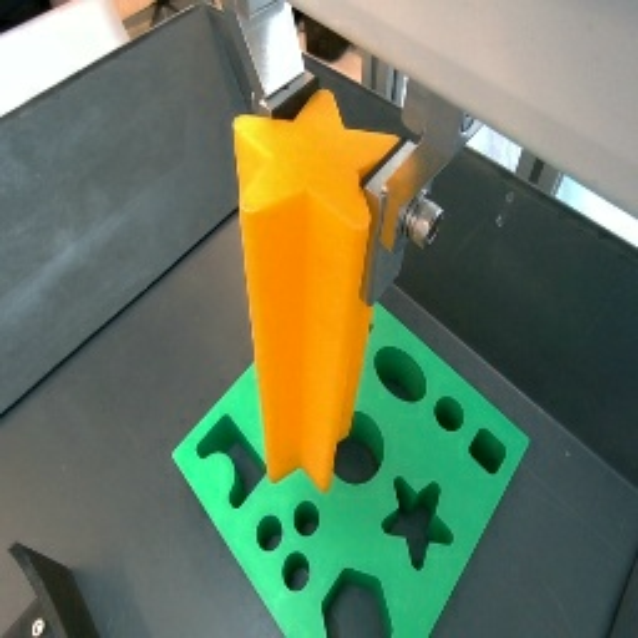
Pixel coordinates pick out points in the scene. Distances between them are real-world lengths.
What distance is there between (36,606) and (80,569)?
0.121 ft

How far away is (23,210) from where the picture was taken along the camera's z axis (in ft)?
1.42

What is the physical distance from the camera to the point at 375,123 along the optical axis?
0.42 m

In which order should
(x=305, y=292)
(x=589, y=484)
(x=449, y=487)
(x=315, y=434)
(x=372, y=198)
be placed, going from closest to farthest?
(x=372, y=198), (x=305, y=292), (x=315, y=434), (x=449, y=487), (x=589, y=484)

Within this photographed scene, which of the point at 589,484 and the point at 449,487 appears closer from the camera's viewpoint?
the point at 449,487

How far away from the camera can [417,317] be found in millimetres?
471

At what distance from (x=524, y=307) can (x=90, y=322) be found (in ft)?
1.61

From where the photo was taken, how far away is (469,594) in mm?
335

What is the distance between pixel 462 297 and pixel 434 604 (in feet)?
0.79

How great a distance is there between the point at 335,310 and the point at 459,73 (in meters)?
0.07

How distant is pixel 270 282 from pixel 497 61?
0.264ft

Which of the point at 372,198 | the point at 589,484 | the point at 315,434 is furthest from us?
the point at 589,484

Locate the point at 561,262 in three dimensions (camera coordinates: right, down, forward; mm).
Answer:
(219, -37, 338)

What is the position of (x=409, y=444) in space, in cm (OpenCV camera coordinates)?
(8.8, 8.5, 34.7)

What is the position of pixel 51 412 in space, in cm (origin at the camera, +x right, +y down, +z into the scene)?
(-29.4, 7.9, 43.5)

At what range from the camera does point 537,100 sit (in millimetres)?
65

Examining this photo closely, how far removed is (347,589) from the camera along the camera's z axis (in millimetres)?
337

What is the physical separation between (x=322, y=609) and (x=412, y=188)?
276mm

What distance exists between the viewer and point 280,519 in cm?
32.3

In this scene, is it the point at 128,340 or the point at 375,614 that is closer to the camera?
the point at 375,614

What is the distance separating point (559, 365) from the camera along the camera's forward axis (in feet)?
1.23

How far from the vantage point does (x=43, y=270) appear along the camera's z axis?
0.45 metres

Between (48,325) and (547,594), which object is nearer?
(547,594)
